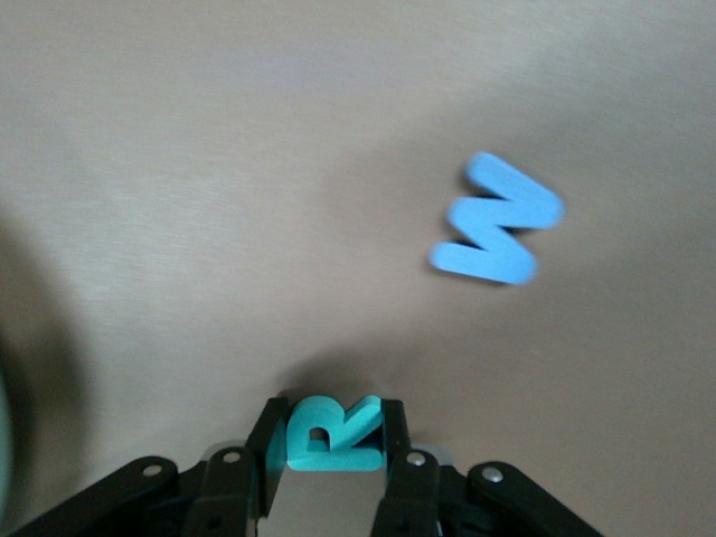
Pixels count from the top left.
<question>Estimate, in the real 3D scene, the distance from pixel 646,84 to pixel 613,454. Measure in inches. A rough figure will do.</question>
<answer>~5 inches</answer>
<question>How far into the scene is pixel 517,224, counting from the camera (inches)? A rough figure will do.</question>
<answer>~5 inches</answer>
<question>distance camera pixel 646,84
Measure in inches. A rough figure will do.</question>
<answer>~5 inches</answer>
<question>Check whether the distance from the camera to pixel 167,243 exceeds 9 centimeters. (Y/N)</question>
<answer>Y</answer>
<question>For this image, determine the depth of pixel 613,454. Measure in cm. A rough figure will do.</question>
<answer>~15 centimeters</answer>
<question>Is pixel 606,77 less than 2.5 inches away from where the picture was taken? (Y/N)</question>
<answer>N</answer>
